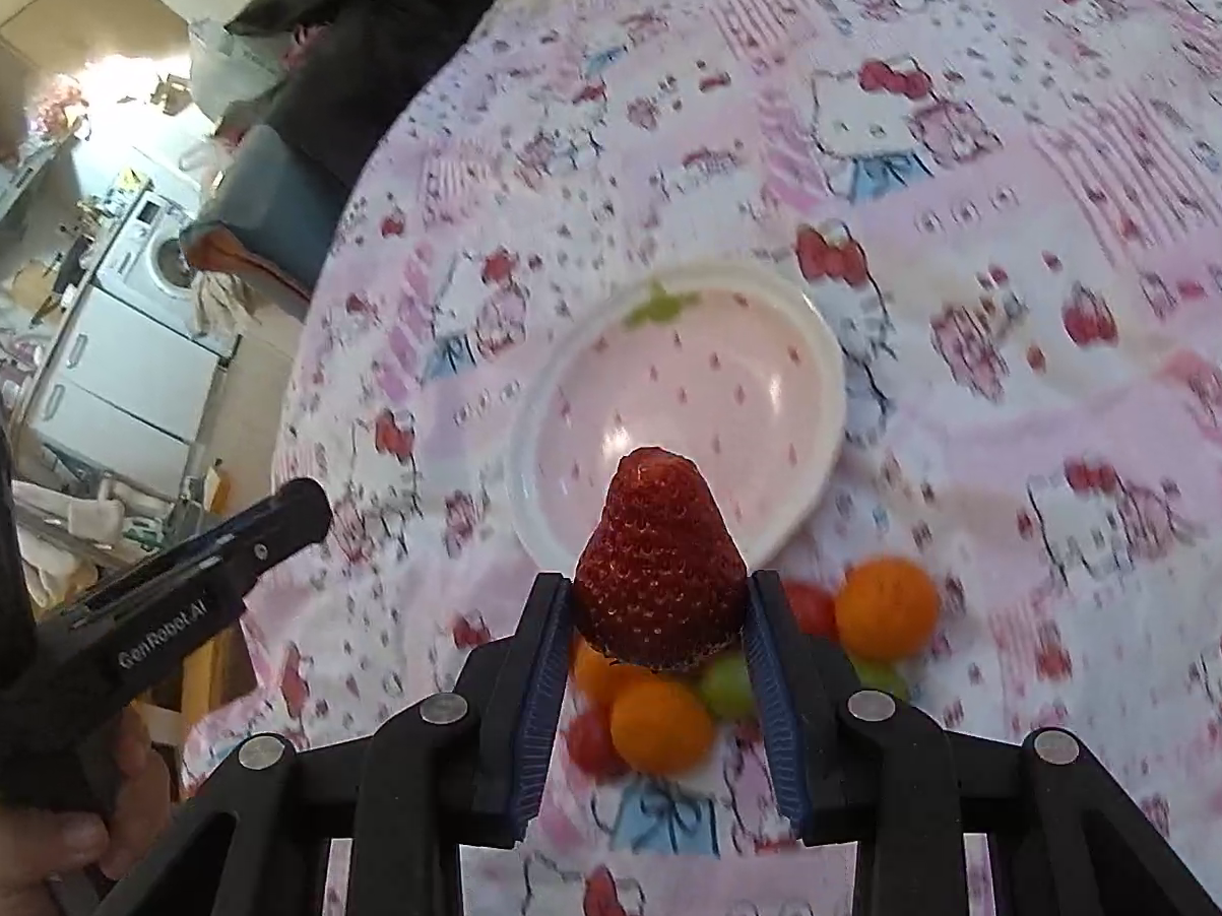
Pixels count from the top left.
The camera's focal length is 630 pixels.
<question>In the camera image, which way should you move to go from the orange located at 888,606 toward the strawberry located at 662,588, right or left?</question>
<answer>Left</answer>
<question>If I poke the orange located at 888,606 on its left side, will it slide toward the centre of the photo?</question>
<answer>No</answer>
